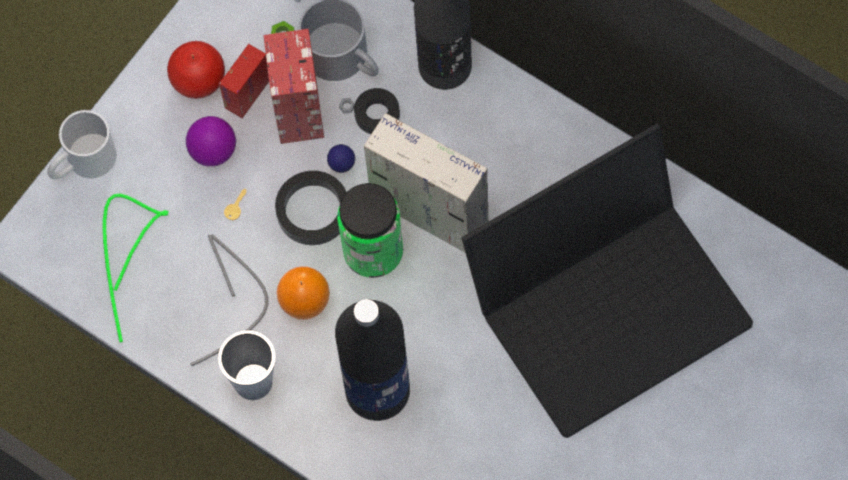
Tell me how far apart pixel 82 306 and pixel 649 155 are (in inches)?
31.54

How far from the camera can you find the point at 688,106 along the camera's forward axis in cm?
404.6

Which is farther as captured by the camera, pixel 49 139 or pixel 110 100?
pixel 49 139

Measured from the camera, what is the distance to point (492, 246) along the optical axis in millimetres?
3780

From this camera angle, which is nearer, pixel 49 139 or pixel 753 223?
pixel 753 223

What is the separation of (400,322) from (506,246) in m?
0.223

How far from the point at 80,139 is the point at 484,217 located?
0.583 metres

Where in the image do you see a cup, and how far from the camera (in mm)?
[248, 364], 3880 mm

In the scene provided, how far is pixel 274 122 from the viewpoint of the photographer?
4.019 meters

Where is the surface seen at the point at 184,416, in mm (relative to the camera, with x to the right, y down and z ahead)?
(-404, 298, 4837)

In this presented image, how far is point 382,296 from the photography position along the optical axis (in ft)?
12.856

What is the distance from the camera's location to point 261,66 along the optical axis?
397.5cm

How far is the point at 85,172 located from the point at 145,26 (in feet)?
3.823

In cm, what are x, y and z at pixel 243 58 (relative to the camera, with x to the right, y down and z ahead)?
(-24.9, -25.1, 396.2)

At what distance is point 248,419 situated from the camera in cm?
386.0

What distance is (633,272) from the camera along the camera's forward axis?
3906 millimetres

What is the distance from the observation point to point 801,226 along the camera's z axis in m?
4.153

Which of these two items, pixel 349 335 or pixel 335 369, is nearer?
pixel 349 335
